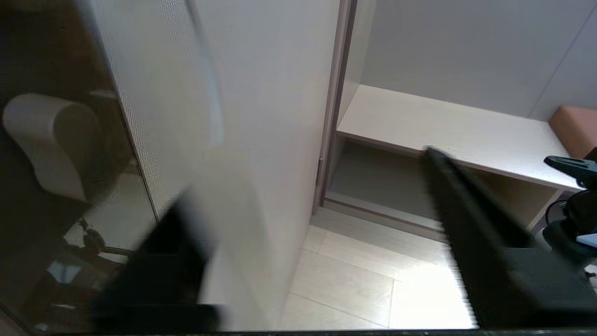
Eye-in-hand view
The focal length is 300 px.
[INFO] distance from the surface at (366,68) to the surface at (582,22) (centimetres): 75.3
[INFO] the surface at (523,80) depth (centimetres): 119.5
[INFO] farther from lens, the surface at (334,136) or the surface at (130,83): surface at (334,136)
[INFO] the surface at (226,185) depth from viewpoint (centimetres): 34.0
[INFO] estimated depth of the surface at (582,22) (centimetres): 104.9
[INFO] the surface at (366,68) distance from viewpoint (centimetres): 138.0
